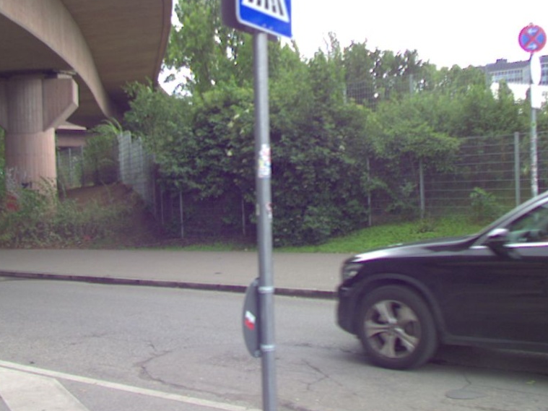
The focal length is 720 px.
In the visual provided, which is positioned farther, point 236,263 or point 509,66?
point 509,66

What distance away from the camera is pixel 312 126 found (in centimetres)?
1864

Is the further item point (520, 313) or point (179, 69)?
point (179, 69)

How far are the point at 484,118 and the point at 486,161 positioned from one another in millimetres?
1097

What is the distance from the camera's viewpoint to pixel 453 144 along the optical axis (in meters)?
17.7

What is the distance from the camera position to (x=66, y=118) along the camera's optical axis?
28708mm

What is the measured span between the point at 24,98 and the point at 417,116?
16.0m

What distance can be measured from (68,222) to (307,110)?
10.4 m

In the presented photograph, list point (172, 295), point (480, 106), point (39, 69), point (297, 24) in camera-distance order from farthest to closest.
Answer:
point (39, 69) > point (480, 106) > point (172, 295) > point (297, 24)

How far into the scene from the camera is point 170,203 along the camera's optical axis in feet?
71.5

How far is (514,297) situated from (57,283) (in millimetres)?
11191

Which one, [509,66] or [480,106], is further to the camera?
[509,66]

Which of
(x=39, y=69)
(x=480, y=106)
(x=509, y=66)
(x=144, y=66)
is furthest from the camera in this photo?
(x=144, y=66)

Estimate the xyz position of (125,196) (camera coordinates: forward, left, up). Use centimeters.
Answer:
(2867, 600, 34)

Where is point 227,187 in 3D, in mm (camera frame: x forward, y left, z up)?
(20320, 1327, 507)

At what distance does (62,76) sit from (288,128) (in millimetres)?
14157

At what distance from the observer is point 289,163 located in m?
18.3

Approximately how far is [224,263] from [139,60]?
1068 inches

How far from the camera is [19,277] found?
1577 centimetres

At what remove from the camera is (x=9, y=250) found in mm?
23466

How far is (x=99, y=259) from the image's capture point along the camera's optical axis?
1861 cm

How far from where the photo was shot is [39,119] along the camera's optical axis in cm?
2768

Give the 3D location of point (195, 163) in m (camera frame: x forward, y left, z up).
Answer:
(21.08, 2.35, 1.21)
